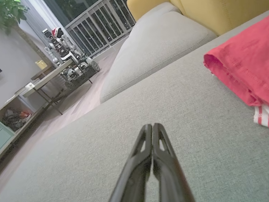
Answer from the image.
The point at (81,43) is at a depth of 427 centimetres.
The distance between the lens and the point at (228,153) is 18 centimetres.
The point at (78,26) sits 409 centimetres from the camera.
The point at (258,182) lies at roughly 15 centimetres from the camera.
